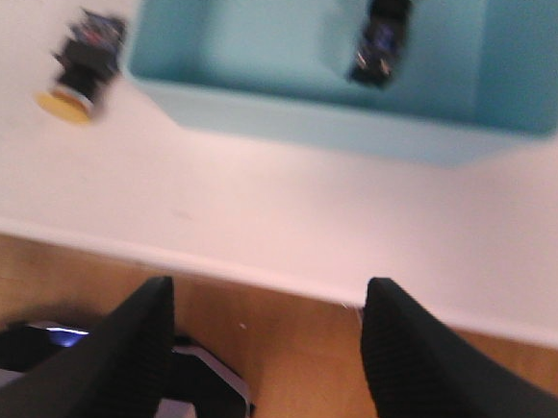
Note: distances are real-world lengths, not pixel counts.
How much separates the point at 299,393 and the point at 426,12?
0.92m

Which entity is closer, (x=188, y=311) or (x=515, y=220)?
(x=515, y=220)

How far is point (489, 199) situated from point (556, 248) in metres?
0.06

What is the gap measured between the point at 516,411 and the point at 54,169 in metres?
0.34

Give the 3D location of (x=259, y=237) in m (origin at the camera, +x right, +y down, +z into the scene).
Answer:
(-0.014, 0.021, 0.341)

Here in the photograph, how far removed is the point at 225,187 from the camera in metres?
0.34

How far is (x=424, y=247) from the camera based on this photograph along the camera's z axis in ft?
1.14

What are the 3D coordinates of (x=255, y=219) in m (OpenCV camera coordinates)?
(-0.017, 0.008, 0.342)

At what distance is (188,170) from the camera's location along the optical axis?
1.128 ft

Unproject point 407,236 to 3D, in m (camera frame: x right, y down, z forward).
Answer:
(0.093, 0.020, 0.348)

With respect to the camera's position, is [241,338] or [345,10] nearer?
[345,10]

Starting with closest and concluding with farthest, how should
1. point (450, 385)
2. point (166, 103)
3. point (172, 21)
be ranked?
1. point (450, 385)
2. point (166, 103)
3. point (172, 21)

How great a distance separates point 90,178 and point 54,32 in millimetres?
117

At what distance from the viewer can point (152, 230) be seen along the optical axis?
1.104 feet

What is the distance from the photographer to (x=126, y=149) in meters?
0.34

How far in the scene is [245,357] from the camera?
1.09 metres

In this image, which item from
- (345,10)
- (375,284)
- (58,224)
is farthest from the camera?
(345,10)

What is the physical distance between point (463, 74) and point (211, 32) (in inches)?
7.60

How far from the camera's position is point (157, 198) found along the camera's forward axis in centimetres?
34.0

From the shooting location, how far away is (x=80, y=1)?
1.173 feet

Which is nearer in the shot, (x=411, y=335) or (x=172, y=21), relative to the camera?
(x=411, y=335)

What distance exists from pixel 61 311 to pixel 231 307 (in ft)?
1.23

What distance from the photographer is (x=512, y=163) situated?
357 millimetres
